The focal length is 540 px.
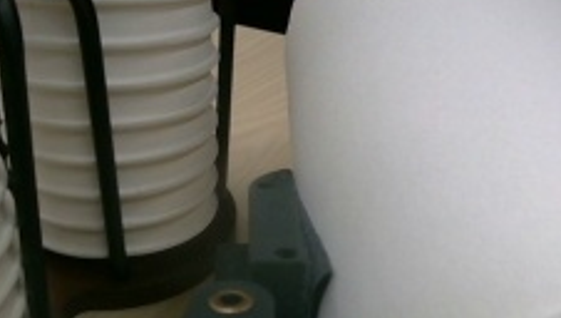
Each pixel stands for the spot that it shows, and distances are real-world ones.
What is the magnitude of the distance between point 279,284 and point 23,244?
0.113 metres

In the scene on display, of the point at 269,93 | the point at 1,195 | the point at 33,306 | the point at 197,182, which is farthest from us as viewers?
the point at 269,93

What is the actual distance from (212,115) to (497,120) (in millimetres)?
158

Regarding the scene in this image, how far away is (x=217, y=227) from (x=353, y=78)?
0.155 m

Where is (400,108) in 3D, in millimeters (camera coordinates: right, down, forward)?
(18, -8, 84)

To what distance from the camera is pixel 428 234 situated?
0.069 m

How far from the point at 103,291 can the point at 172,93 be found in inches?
3.18

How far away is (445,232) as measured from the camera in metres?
0.068

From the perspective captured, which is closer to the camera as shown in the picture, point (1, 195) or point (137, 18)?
point (1, 195)

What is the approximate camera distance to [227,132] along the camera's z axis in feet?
0.798

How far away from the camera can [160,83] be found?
0.604ft

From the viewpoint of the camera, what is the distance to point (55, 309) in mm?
185

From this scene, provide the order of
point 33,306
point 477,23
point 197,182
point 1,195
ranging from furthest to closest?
point 197,182 → point 33,306 → point 1,195 → point 477,23

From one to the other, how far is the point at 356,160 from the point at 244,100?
0.320 meters

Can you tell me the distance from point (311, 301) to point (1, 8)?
108 millimetres

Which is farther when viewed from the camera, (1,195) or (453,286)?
(1,195)

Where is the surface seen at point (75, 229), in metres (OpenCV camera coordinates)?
(-0.078, 0.027, 0.199)

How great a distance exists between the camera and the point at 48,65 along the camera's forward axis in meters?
0.172

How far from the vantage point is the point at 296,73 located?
0.135m

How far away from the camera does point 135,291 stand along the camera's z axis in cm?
20.6

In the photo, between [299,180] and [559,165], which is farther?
[299,180]

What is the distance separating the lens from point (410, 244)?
0.231ft

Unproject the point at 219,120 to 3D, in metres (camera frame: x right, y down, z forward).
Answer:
(-0.027, -0.017, 0.237)
